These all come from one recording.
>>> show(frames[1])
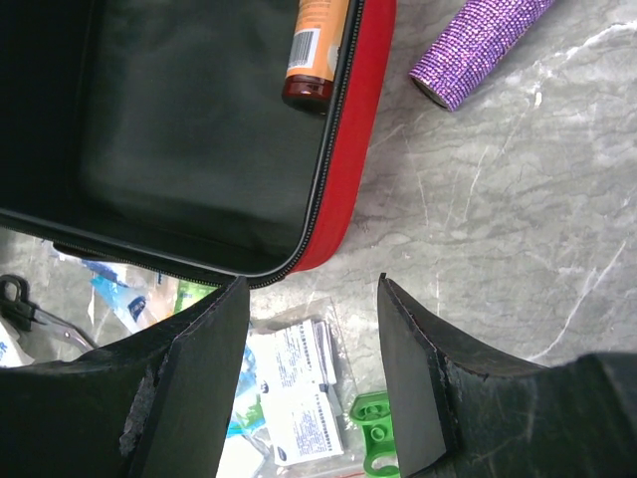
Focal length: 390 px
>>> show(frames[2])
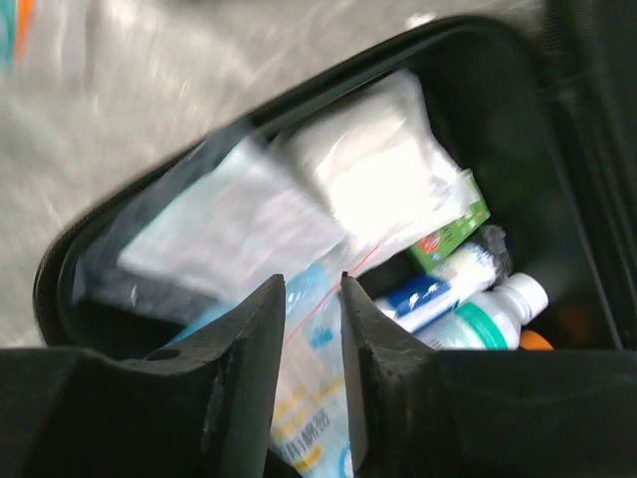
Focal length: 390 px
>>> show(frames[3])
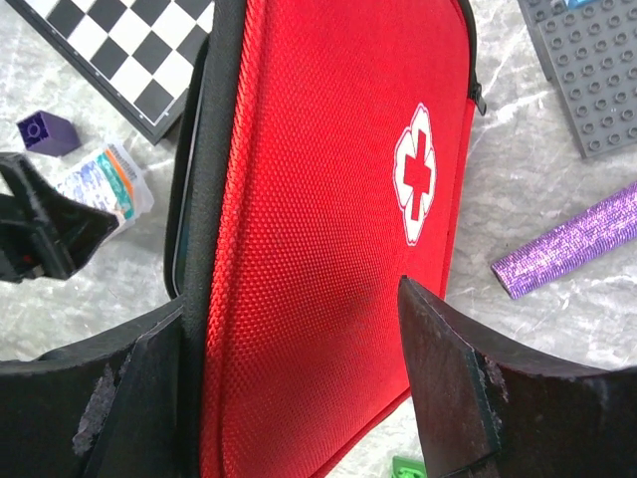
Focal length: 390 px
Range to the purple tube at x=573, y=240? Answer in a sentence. The camera is 32.6cm from the purple tube at x=573, y=240.
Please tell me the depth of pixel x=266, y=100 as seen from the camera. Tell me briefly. Around 10.5cm.
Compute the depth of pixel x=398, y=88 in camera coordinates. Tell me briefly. 17.7cm from the camera.
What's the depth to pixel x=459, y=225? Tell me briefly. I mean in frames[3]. 37.3cm, roughly.
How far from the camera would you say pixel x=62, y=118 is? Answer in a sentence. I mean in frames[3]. The depth is 42.5cm.
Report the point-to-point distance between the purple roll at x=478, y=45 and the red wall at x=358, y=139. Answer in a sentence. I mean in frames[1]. My estimate is 8.4cm.
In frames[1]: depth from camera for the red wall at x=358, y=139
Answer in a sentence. It's about 22.4cm away.
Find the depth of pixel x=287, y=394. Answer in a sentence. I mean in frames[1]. The depth is 26.8cm.
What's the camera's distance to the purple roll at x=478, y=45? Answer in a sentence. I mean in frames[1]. That's 21.6cm.
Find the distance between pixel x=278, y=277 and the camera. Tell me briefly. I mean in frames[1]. About 19.3cm.
